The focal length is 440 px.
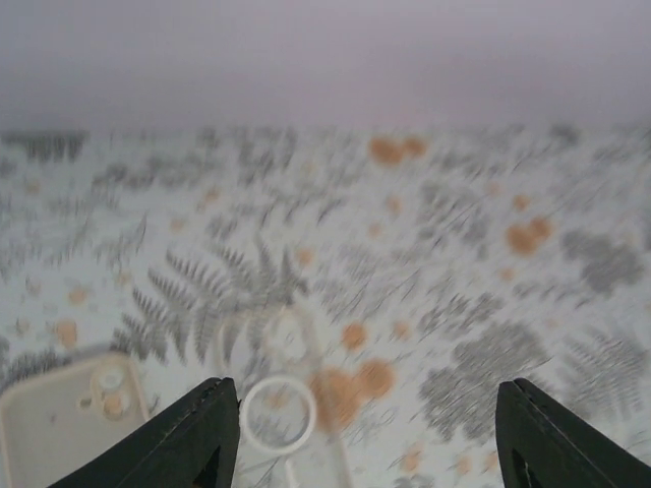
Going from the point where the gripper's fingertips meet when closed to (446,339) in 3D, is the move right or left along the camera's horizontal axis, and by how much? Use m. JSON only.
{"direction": "right", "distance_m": 0.101}

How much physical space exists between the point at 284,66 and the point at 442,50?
0.152 meters

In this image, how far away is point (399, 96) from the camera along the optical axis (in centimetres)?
44.9

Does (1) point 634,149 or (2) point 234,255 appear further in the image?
(1) point 634,149

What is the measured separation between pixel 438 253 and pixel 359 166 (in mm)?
121

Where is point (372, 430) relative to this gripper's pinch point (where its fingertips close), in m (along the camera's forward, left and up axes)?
(0.246, -0.028, -0.111)

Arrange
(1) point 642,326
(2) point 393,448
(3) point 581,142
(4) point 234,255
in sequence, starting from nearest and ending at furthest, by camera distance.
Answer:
(2) point 393,448 < (4) point 234,255 < (1) point 642,326 < (3) point 581,142

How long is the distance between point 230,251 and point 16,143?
186mm

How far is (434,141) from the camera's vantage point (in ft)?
1.661

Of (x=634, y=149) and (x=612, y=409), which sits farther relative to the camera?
(x=634, y=149)

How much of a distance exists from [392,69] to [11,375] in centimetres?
38.0

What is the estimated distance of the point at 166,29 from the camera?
0.318 metres

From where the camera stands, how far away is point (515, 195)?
0.507 meters

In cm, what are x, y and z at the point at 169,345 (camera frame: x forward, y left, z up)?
(32.9, 11.3, -7.3)

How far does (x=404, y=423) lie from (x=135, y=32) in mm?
352

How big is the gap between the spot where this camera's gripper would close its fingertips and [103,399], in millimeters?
268

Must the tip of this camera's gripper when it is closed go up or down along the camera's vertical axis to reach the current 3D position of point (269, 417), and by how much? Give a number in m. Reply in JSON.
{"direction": "down", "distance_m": 0.092}

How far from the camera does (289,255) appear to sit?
1.272 feet

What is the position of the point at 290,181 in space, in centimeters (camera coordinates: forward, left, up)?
(42.3, 3.3, 5.9)

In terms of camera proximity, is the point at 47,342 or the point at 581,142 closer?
the point at 47,342

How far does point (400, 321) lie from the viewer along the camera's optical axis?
389mm

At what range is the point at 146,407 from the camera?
1.005 feet

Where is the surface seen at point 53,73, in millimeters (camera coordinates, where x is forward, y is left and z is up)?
(329, 194, 122)

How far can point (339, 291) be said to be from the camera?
0.386 meters

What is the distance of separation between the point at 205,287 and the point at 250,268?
0.127 feet

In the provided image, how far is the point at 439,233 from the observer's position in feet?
1.466

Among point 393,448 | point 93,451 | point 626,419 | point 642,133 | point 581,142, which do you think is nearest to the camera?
point 93,451
